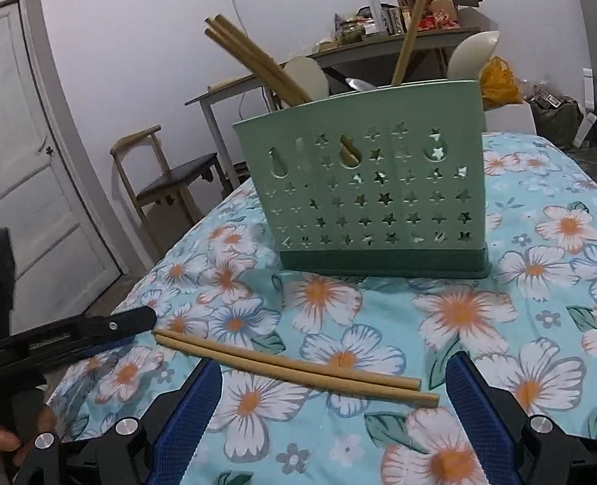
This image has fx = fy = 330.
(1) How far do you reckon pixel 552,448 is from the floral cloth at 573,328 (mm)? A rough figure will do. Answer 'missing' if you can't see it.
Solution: The Euclidean distance from pixel 552,448 to the floral cloth at 573,328 measures 143 mm.
